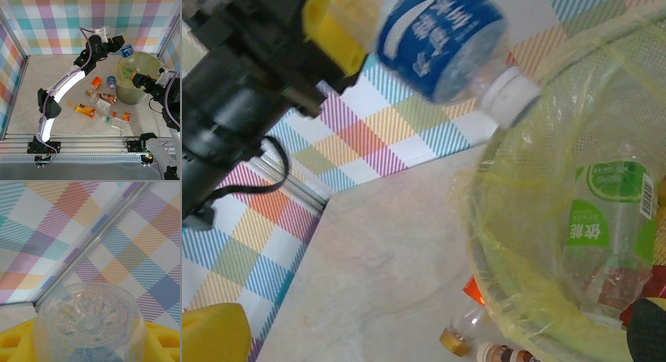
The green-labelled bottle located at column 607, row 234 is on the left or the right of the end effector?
right
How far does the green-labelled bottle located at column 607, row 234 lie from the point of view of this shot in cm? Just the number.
28.6
